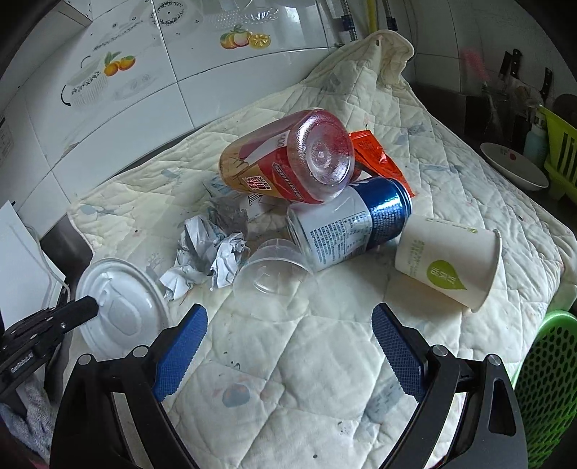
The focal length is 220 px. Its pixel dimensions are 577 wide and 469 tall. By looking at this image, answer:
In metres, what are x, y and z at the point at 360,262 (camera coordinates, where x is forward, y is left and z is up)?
(0.207, -0.070, -0.017)

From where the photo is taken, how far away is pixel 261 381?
0.482 ft

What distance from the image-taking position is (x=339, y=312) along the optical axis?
176 mm

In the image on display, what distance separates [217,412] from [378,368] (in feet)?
0.42

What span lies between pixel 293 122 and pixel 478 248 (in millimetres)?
158

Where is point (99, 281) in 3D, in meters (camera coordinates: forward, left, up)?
(0.126, 0.148, -0.028)

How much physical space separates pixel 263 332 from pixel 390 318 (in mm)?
116

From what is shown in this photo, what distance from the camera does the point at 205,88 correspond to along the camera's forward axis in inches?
12.57

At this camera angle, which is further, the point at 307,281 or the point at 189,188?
the point at 189,188

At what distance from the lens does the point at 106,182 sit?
30.1 cm

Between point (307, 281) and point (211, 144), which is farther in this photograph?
point (211, 144)

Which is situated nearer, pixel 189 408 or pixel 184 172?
pixel 189 408

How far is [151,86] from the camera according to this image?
26.8cm

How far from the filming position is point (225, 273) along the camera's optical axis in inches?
7.24

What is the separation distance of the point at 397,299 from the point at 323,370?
0.09 m

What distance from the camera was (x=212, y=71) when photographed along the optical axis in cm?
30.2

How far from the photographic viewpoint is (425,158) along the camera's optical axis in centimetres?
31.0
